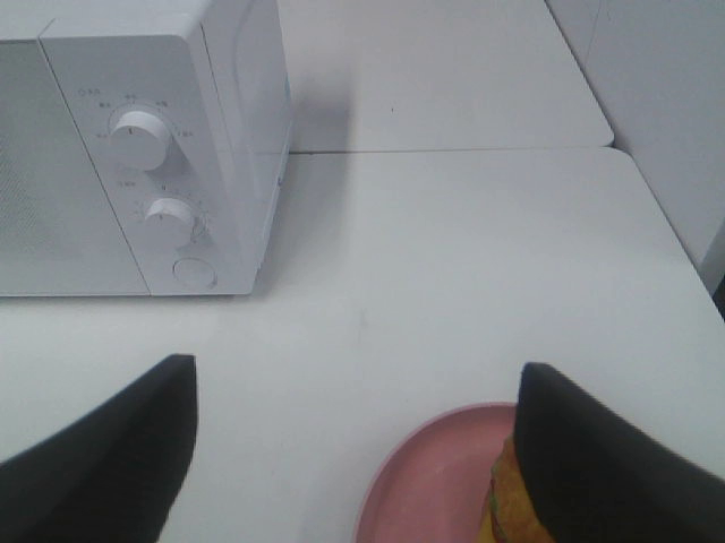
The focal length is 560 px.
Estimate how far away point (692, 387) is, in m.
0.43
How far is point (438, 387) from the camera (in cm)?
44.0
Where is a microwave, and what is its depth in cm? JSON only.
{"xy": [147, 110], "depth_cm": 37.9}
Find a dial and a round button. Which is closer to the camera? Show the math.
Dial: at (172, 221), depth ~ 42.4 cm
Round button: at (139, 138), depth ~ 37.7 cm
Compare the depths: 37.7 < 42.4
Closer to the camera: round button
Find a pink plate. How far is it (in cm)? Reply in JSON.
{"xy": [426, 494], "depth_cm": 37.4}
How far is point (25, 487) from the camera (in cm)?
6.7
